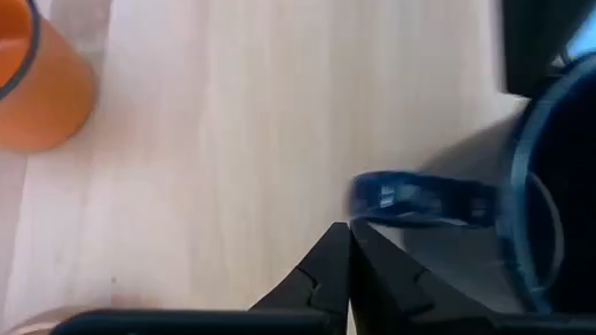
Query: Judging from the image, how far is the surface at (169, 143) from the surface at (368, 24)? Report lengths in meters.
Result: 0.223 m
Query: which one closer to camera, the surface at (169, 143) or the surface at (514, 55)?
Result: the surface at (514, 55)
Query: Identify the one closer to the camera: the surface at (368, 24) or the surface at (2, 188).
Result: the surface at (2, 188)
Query: How far away from the viewer does the surface at (93, 7) sit? Report lengths in meters.
Result: 0.344 m
Query: How far would I have to move to get from the surface at (243, 206) to the surface at (93, 7) in a straight line? Report lengths in meters.
Result: 0.227 m
Query: Camera distance of the surface at (101, 53)? Report lengths in meters.
Result: 0.336 m
